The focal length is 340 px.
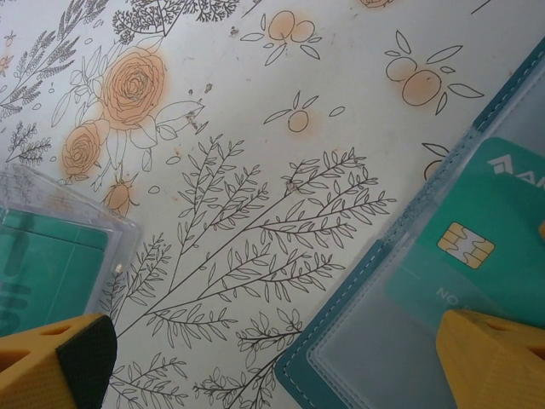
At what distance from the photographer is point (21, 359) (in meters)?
0.070

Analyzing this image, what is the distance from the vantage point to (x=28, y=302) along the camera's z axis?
0.427 ft

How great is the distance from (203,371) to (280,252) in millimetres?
55

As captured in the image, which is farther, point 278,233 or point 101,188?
point 101,188

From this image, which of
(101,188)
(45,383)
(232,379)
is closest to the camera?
(45,383)

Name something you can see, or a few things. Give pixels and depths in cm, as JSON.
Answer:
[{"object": "holder", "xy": [375, 357], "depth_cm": 10.1}]

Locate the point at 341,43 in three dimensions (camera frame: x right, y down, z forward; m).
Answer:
(0.027, -0.060, 0.124)

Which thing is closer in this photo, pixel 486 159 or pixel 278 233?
pixel 486 159

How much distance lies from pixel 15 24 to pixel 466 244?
27.0 cm

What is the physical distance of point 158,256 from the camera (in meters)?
0.142

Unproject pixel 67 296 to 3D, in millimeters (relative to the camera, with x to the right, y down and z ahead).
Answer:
(-83, 38, 136)

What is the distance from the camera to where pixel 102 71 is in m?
0.171

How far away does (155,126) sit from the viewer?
6.00 inches

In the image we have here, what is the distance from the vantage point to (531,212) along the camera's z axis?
87 mm

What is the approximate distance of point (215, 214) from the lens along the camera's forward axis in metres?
0.134

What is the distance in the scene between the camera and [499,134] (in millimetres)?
96

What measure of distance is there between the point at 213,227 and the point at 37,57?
160 millimetres

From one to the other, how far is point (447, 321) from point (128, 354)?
4.87 inches
